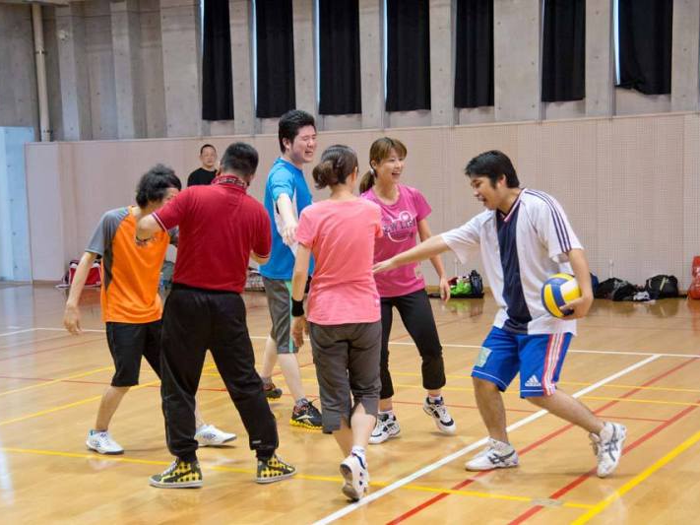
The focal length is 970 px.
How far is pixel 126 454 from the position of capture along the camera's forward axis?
5964mm

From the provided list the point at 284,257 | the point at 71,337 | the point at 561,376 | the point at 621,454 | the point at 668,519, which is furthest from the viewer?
the point at 71,337

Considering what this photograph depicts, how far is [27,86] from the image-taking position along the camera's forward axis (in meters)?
18.7

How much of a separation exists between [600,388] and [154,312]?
357 cm

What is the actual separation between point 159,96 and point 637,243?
941 cm

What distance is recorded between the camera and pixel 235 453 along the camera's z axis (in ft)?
19.4

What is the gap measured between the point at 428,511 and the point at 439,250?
4.74 ft

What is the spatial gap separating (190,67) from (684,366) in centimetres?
1207

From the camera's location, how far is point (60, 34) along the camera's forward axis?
735 inches

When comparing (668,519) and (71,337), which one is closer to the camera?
(668,519)

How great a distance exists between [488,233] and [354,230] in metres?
0.82

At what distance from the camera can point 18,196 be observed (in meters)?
18.8

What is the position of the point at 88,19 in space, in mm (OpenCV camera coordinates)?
(-5091, -4727, 18826)

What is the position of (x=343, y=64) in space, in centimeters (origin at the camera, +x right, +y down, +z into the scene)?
(-12, -342, 1673)

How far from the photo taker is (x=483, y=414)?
531cm

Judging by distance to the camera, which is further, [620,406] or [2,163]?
[2,163]

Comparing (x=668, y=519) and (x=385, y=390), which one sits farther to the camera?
(x=385, y=390)

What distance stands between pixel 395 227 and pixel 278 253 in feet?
3.19

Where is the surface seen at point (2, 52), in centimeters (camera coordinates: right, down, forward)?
(-653, -394, 1820)

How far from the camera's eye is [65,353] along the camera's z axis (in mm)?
10195

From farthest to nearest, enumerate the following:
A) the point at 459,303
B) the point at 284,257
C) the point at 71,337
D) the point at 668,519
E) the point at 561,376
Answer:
the point at 459,303 → the point at 71,337 → the point at 561,376 → the point at 284,257 → the point at 668,519

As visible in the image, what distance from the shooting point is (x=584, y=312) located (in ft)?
15.3

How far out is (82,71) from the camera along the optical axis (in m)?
18.8
